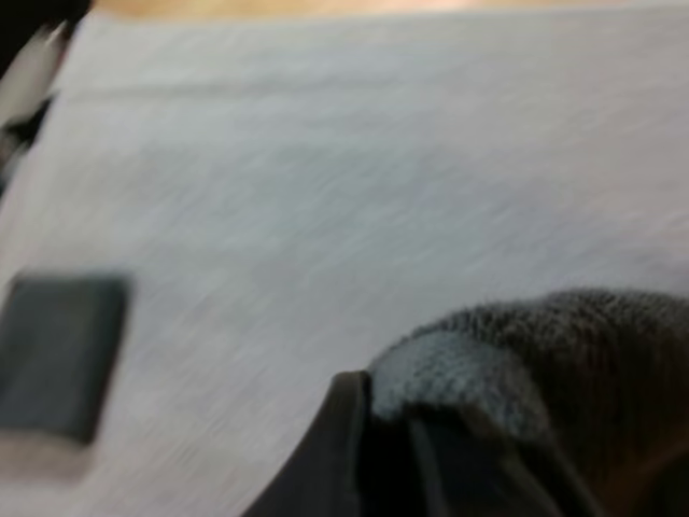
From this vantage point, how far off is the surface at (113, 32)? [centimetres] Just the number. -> 74.3
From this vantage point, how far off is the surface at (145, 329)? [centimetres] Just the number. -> 56.6
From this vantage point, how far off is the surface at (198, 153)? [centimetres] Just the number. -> 61.7
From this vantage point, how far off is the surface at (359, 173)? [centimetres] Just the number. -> 53.0
